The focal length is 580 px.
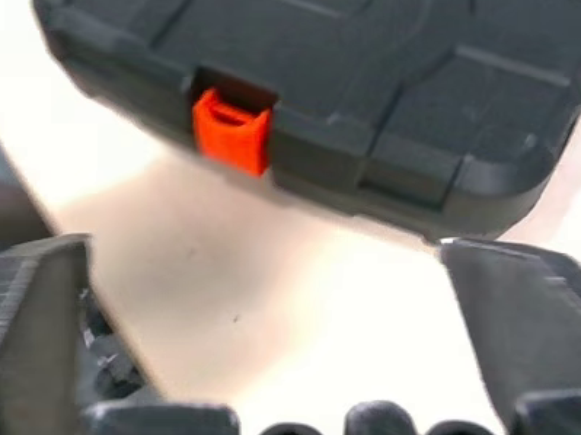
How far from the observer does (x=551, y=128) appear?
0.212m

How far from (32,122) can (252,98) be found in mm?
132

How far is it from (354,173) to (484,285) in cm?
12.1

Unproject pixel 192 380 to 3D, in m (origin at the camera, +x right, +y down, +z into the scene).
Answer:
(-0.039, 0.066, 0.229)

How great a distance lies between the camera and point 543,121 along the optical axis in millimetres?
213

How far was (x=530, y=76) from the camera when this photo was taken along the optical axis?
0.222 meters

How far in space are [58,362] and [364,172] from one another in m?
0.149

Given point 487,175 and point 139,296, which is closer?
point 487,175

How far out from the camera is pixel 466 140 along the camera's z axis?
0.689 feet

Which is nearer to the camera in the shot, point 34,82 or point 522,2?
point 522,2

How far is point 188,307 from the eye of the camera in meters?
0.242

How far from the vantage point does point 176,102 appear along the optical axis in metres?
0.225

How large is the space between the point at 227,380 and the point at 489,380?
0.498ft

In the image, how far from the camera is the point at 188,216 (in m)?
0.260

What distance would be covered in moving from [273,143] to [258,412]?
10.5cm

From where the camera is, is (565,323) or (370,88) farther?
(370,88)

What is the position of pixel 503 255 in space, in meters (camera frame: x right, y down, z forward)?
(0.032, 0.006, 0.090)

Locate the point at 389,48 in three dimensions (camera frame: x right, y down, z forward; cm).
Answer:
(3.7, -6.5, 22.8)

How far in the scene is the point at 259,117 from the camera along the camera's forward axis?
0.708 ft

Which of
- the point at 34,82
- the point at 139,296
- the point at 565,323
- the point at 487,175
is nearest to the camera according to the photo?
the point at 565,323

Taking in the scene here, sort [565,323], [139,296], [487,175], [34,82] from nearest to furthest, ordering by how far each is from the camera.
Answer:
[565,323], [487,175], [139,296], [34,82]

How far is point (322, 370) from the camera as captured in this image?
0.757 feet

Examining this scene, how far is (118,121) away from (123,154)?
20 mm
